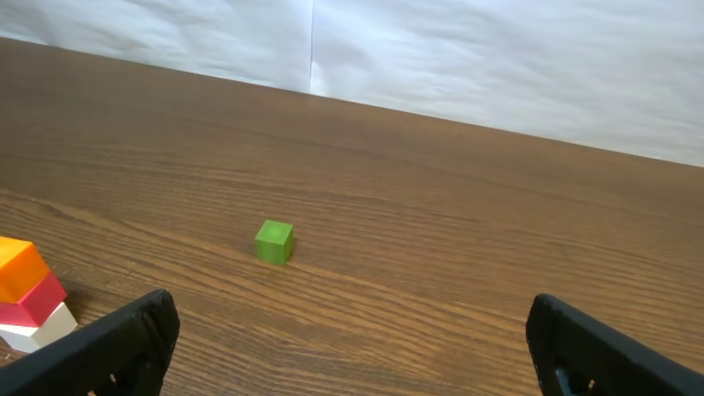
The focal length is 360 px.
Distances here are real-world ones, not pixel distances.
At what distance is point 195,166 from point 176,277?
177 millimetres

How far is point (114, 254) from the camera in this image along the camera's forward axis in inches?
12.41

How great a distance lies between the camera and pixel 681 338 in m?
0.31

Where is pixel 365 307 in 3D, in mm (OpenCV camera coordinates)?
(13, 87, 298)

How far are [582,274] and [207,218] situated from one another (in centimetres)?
38.0

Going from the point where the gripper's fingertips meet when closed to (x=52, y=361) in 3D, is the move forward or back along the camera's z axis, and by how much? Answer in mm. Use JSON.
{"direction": "back", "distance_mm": 35}

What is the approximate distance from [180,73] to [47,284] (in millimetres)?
544

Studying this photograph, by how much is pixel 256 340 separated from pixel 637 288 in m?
0.36

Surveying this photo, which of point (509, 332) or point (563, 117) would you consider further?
point (563, 117)

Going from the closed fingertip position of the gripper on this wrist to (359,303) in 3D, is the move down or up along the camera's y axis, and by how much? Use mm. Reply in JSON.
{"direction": "down", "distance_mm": 54}

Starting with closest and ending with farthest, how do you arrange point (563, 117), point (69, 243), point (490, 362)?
point (490, 362) → point (69, 243) → point (563, 117)

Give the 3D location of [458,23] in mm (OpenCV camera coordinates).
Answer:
(160, -263, 530)

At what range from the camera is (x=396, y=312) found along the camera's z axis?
297mm

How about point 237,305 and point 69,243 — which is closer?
point 237,305

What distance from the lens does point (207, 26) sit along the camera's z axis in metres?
0.63

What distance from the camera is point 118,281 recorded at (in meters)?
0.29

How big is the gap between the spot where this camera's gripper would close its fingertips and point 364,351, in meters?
0.18

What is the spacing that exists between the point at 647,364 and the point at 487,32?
22.09 inches

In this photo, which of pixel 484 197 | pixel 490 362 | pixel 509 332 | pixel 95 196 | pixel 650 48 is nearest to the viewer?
pixel 490 362

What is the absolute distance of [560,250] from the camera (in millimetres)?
382

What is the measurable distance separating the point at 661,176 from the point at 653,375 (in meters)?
0.64

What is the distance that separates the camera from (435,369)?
0.853 feet

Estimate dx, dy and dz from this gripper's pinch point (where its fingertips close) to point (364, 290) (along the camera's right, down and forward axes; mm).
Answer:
(12, 47, 212)

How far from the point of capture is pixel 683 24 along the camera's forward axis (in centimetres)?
47.1

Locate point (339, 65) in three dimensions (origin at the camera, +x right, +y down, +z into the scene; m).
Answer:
(-0.018, -0.231, 0.609)

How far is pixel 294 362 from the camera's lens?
0.827 feet

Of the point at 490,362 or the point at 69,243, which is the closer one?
the point at 490,362
